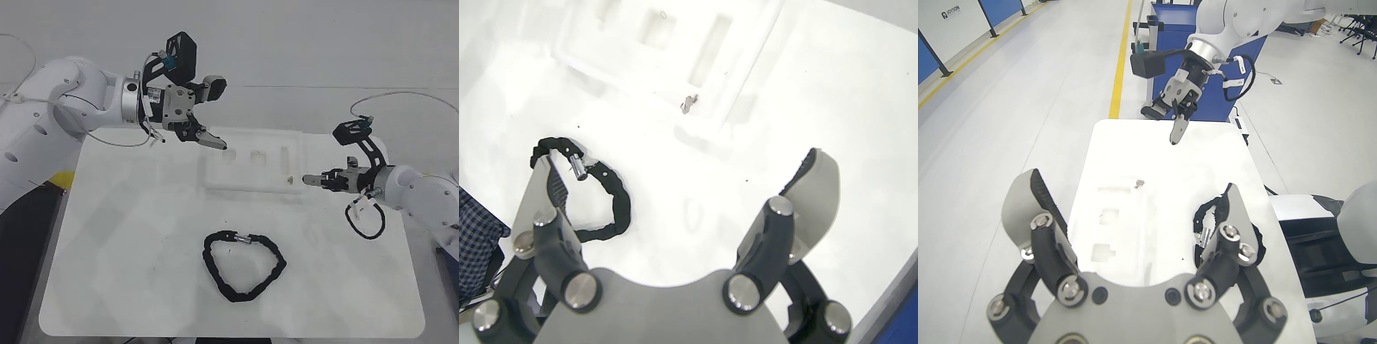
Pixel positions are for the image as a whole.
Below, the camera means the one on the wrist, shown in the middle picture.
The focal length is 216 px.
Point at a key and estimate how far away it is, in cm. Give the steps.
Position in the image: (689, 103)
Edges: (682, 111), (695, 94)
Span in the image = sqrt((695 - 682)**2 + (111 - 94)**2) = 21 px
True span ~ 3.1 cm
Distance from the camera = focal length * true span / span in the image = 216 * 3.1 / 21 = 31.9 cm
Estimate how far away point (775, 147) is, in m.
0.301
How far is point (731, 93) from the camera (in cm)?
27.9
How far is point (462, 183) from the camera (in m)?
0.515
